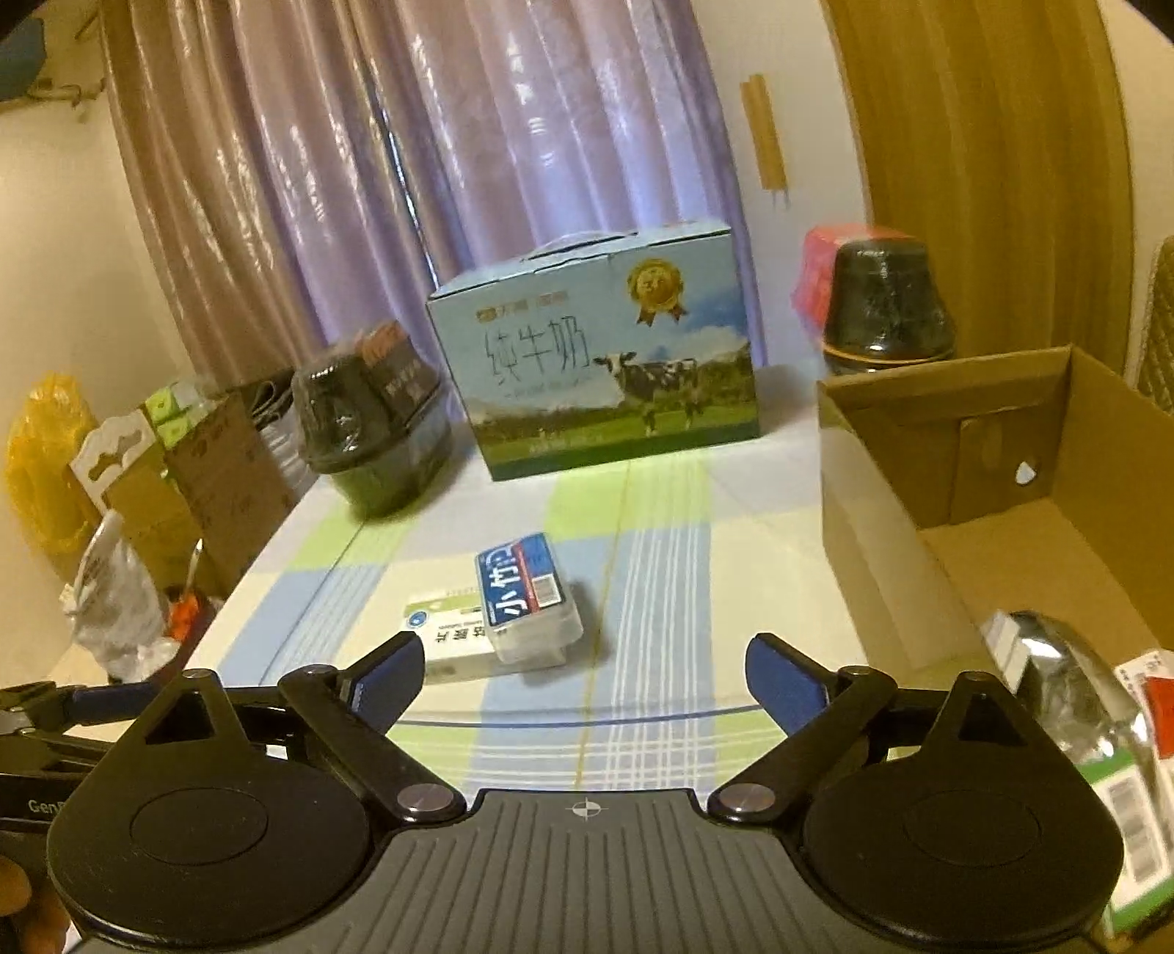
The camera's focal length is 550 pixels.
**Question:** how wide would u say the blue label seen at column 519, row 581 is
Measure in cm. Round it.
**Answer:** 5 centimetres.

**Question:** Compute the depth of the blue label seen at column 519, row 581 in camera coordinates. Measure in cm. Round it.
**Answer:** 34 centimetres.

